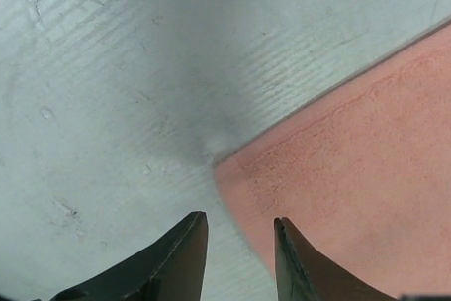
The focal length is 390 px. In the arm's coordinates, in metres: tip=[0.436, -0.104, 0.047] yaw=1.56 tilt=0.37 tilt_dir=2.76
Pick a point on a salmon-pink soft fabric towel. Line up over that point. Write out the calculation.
Salmon-pink soft fabric towel: pixel (424, 174)
Spot straight below the gripper: (232, 181)
Offset right in the image ≈ 0.093 m
Offset up in the image ≈ -0.005 m
Image right, in the arm's axes = (cos(yaw), sin(yaw)) = (cos(1.56), sin(1.56)) = (0.011, 1.000)
Image up, in the arm's axes = (-sin(yaw), cos(yaw)) = (-1.000, 0.011)
Move = offset right × image right + offset up × image up = 0.093 × (0.011, 1.000) + (-0.005) × (-1.000, 0.011) = (0.006, 0.093) m
New position = tip + move = (0.436, -0.104) + (0.006, 0.093) = (0.442, -0.011) m
Length of the move = √(0.006² + 0.093²) = 0.093 m
Lined up before moving (within 0.02 m)? 0.093 ≥ 0.02, so no
